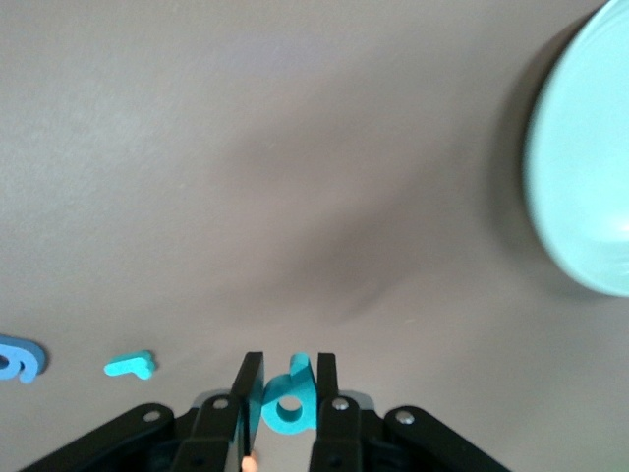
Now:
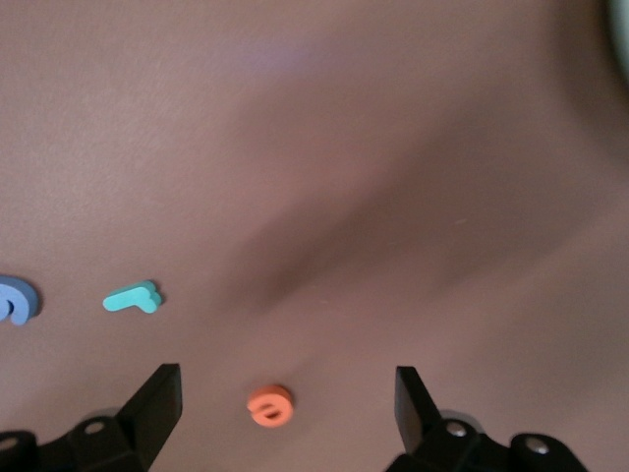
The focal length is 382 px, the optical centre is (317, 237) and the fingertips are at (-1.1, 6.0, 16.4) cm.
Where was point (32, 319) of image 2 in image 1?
[39, 379]
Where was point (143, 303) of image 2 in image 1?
[140, 370]
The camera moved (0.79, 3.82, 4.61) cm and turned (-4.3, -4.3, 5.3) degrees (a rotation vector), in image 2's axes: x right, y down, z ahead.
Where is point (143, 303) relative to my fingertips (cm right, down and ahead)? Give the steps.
Same point in image 1: (140, 370)
Lens distortion: small
Corrected for the turn = (140, 370) rotated by (4.3, 4.3, -5.3) degrees = (188, 349)
Disparity in y = 349 - 303 = 46 px
Pixels from centre = 349 - 237 = 112 px
Depth = (focal length * move down - pixels from centre * move ahead) / disparity = (382 * 3.82 - 112 * 4.61) / 46 = (1459.24 - 516.32) / 46 = 942.92 / 46 = 20.5 cm
Right of the camera = (x - centre x) * depth / focal length = (143 - 317) * 20.5 / 382 = -9.3 cm
Down from the camera = (y - centre y) * depth / focal length = (303 - 237) * 20.5 / 382 = 3.5 cm
Offset = (right, down, depth) - fingertips = (-9.3, 3.5, 20.5) - (-1.1, 6.0, 16.4) = (-8.2, -2.5, 4.1) cm
Between the fingers? no
